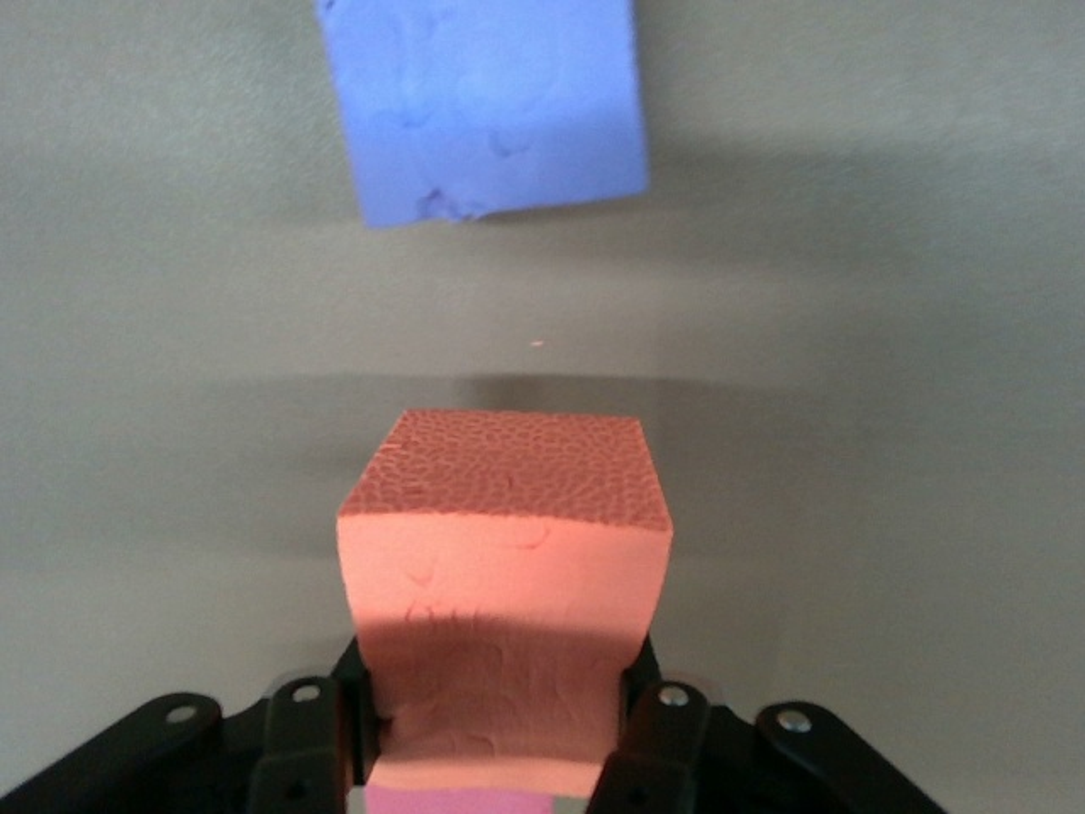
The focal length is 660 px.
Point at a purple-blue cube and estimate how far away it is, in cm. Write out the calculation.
Pixel: (482, 104)
Endpoints: (339, 114), (638, 87)
Size in pixels = sqrt((638 - 339)^2 + (114 - 87)^2) = 300 px
True size: about 6.1 cm
Depth = focal length * true size / size in pixels = 660 * 6.1 / 300 = 13.4 cm
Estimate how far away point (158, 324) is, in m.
0.211
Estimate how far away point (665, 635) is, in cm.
25.5
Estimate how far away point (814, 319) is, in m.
0.208
